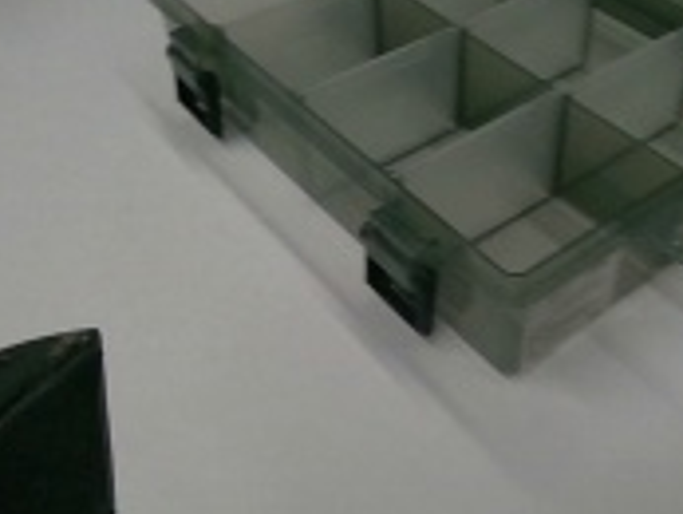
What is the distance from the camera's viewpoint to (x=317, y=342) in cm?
24.7

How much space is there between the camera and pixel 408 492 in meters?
0.209

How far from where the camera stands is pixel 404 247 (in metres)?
0.224

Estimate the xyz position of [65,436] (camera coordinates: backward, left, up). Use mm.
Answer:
(-80, 25, -16)

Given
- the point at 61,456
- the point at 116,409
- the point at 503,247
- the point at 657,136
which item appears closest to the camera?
the point at 61,456

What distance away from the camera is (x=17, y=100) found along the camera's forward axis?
348 mm

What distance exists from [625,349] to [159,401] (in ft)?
0.422

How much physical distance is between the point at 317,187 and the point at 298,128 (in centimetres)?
2.3

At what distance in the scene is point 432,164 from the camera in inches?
9.22

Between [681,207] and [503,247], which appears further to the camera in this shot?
[503,247]

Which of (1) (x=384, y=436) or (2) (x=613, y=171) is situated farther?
(2) (x=613, y=171)

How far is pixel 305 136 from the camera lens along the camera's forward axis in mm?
260

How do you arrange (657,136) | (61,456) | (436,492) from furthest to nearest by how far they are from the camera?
1. (657,136)
2. (436,492)
3. (61,456)

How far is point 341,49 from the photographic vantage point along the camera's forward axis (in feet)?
1.050

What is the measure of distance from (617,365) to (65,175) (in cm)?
19.8

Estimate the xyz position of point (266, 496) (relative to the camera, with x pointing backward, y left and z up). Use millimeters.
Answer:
(-214, 18, -59)

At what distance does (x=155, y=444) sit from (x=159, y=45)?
19.6 centimetres

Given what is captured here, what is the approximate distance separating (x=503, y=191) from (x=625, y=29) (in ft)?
0.311

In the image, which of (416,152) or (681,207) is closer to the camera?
(681,207)

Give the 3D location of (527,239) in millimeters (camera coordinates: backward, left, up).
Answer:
(-264, -58, 6)

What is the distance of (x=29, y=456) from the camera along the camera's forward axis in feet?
0.246

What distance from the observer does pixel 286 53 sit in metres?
0.308

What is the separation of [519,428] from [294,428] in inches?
2.32
